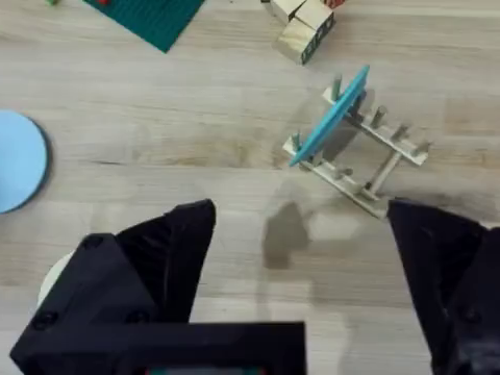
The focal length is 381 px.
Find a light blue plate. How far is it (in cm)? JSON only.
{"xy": [1, 161], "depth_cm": 41.8}
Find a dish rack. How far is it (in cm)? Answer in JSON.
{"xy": [370, 157], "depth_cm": 40.8}
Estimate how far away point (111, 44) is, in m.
0.435
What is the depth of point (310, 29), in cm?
39.8
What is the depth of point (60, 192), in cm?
41.4
